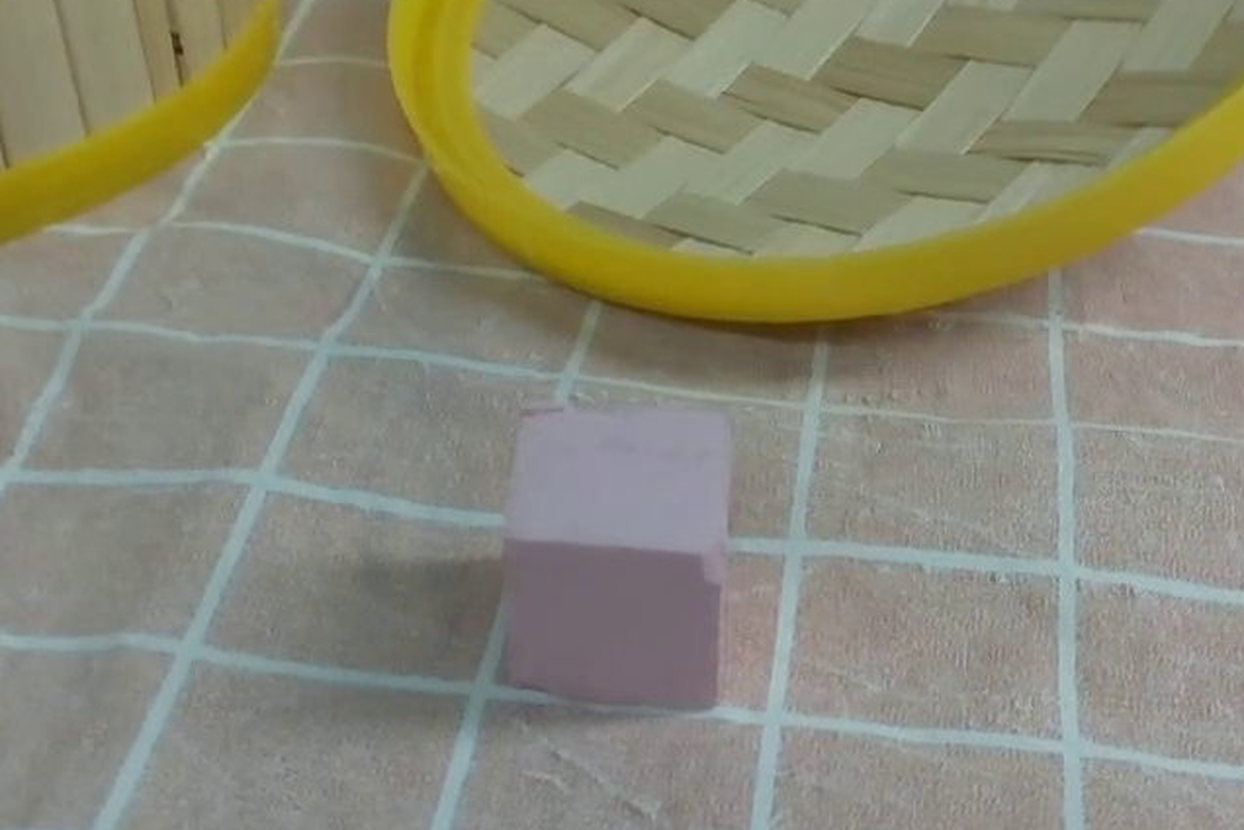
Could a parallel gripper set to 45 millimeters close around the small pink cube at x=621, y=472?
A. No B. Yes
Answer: B
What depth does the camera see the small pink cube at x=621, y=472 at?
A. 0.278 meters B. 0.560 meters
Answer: A
